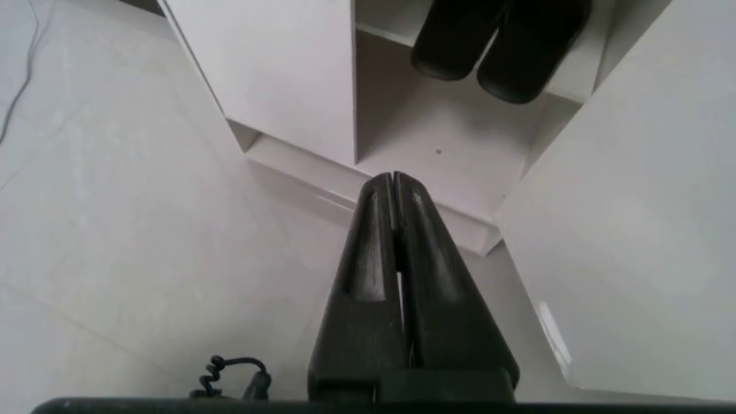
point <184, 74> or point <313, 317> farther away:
Point <184, 74>.
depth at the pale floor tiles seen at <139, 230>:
0.801 m.
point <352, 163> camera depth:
0.678 m.
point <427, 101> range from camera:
0.729 m.
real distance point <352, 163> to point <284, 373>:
0.413 m.
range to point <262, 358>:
0.714 m.
